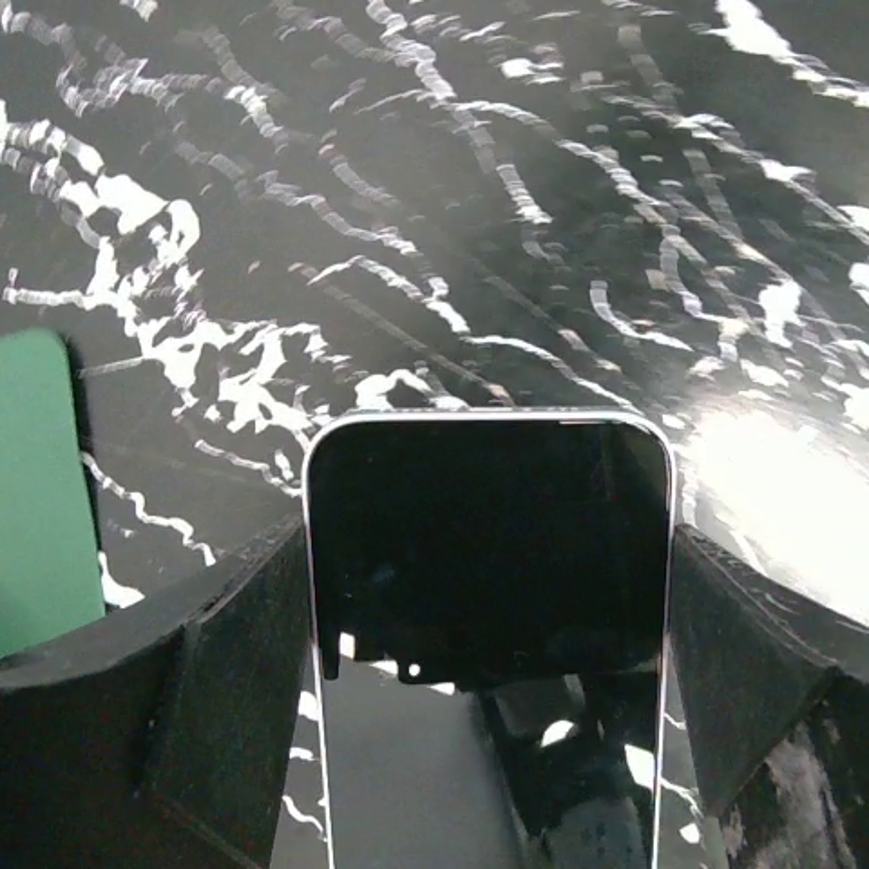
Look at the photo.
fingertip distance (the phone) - 0.7 centimeters
